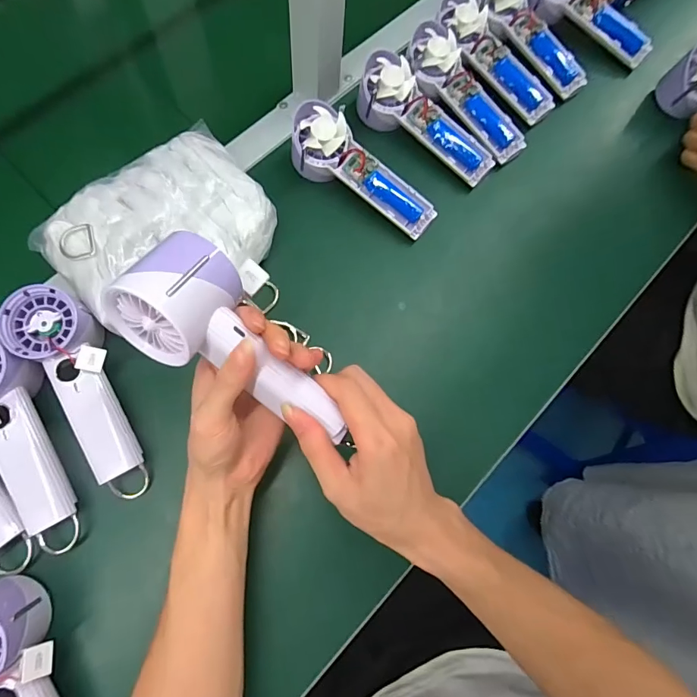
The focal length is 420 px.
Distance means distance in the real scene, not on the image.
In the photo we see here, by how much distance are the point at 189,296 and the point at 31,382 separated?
22.4cm

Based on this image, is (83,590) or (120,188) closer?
(83,590)

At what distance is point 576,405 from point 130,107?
992 mm

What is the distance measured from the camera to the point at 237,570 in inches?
11.76

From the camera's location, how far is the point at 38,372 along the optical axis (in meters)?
0.351

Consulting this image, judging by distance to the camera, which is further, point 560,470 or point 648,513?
point 560,470

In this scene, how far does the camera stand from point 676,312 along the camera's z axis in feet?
2.031

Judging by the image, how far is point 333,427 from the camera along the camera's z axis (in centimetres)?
27.8

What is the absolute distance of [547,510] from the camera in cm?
84.0

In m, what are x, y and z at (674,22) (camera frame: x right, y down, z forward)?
(0.422, -0.428, 0.604)

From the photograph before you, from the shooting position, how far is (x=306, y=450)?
269 millimetres

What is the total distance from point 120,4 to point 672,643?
120.1cm

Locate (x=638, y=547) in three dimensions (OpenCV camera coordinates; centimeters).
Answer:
(38.9, 27.2, 60.9)

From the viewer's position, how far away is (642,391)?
65.0 cm

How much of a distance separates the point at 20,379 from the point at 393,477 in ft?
1.054

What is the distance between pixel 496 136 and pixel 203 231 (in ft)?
1.116

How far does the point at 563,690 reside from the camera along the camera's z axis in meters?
0.299

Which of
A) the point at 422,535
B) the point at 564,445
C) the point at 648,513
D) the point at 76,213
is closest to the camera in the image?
the point at 422,535

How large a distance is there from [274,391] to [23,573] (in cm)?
26.8

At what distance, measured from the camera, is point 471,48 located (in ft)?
1.695

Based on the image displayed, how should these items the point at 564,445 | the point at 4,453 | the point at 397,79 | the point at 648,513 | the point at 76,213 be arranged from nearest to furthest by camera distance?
the point at 4,453
the point at 76,213
the point at 397,79
the point at 648,513
the point at 564,445

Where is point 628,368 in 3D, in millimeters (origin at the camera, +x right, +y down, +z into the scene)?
(404, 30, 658)
